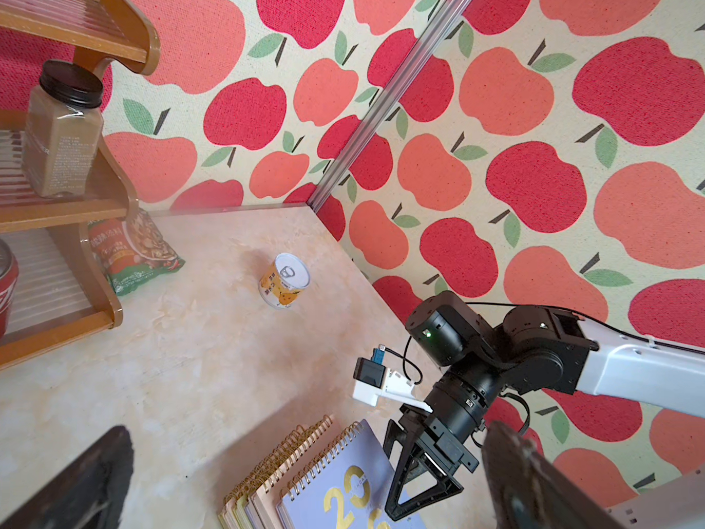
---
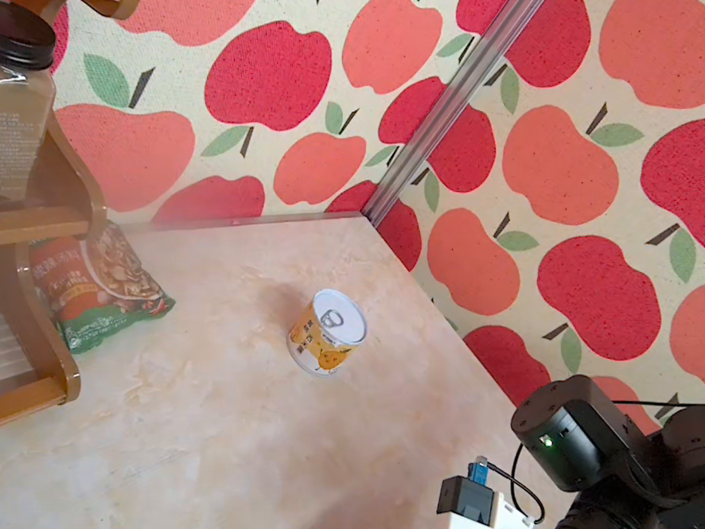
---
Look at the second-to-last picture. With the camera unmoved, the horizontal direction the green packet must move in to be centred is right.
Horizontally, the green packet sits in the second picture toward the left.
